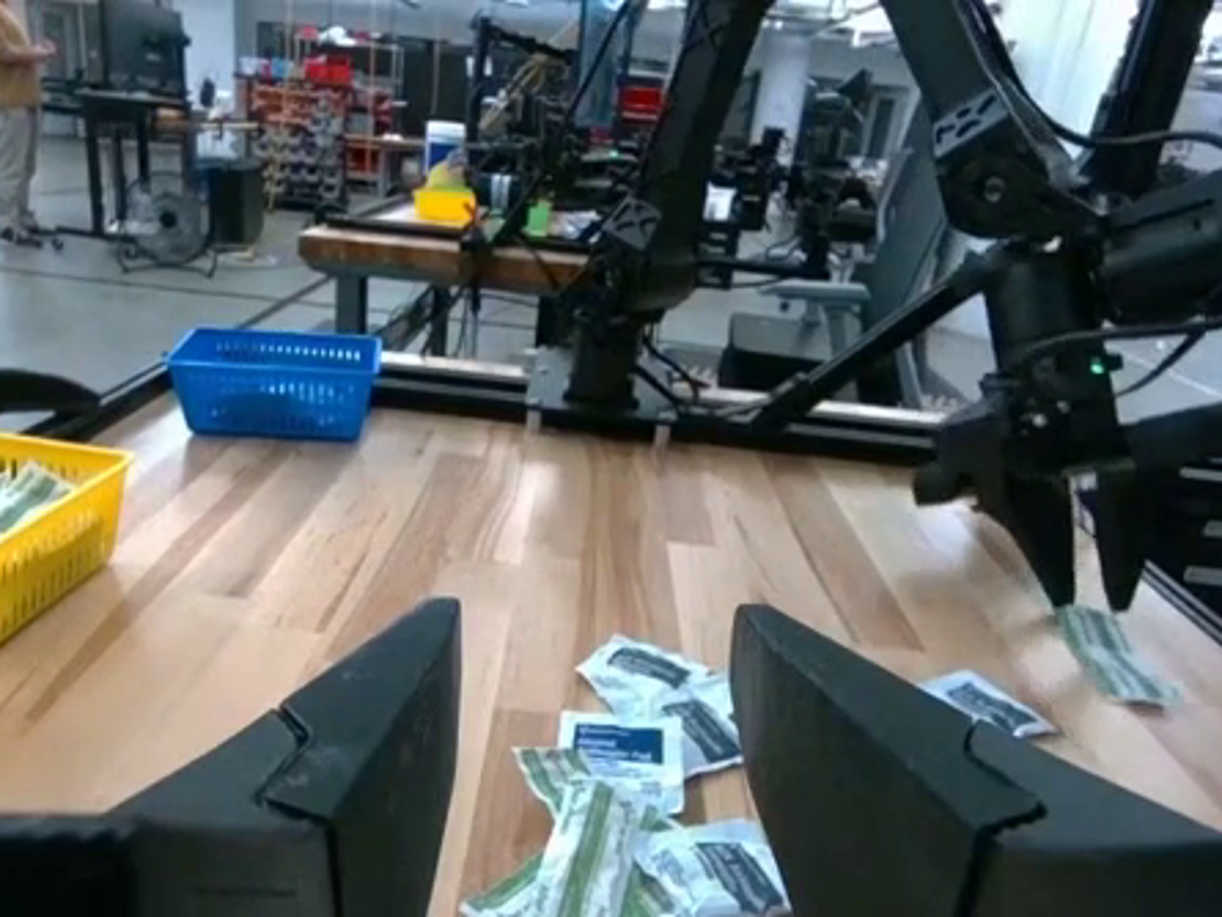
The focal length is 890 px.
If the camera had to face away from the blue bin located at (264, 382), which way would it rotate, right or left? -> Right.
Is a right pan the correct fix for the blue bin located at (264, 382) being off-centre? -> No.
